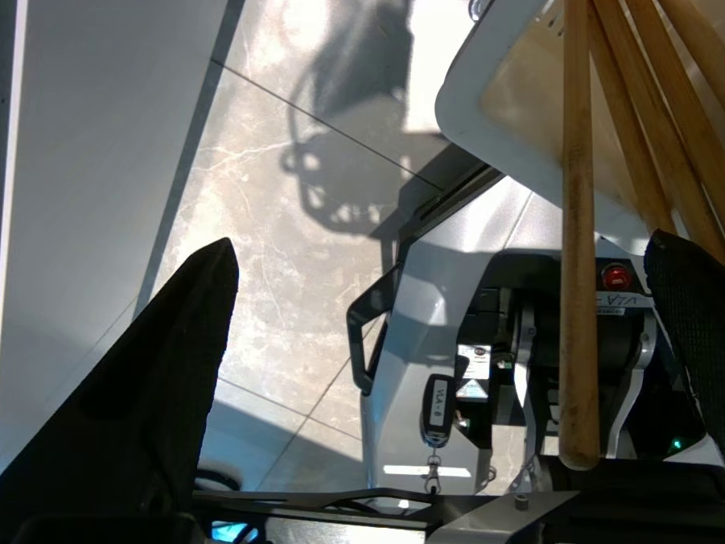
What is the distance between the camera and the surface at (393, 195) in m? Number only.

0.808

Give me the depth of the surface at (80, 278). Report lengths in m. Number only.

0.603

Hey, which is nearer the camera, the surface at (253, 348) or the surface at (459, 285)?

surface at (459, 285)

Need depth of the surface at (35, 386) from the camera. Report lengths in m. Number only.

0.629

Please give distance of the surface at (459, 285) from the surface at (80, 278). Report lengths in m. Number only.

0.421

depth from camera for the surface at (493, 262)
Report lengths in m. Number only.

0.570

